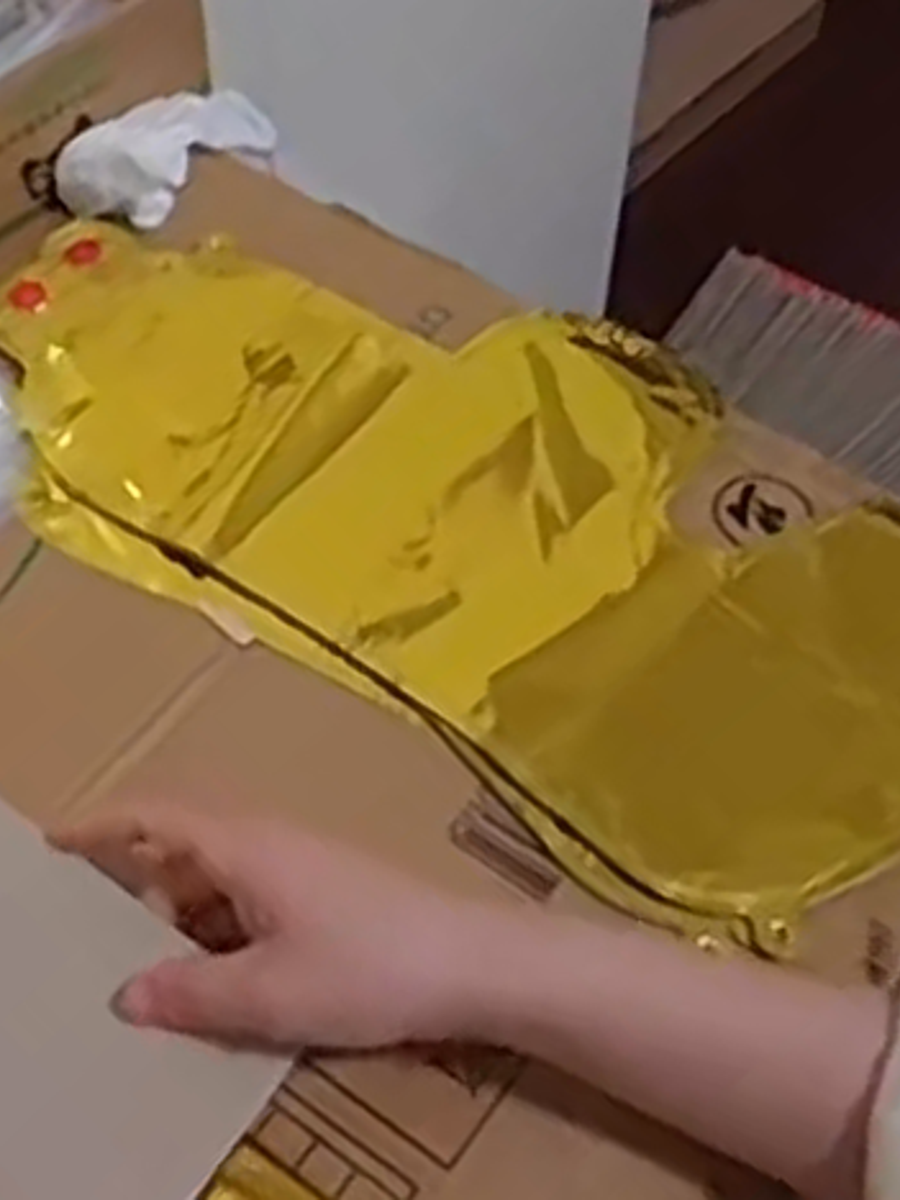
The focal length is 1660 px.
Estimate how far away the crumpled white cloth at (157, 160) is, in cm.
72.1
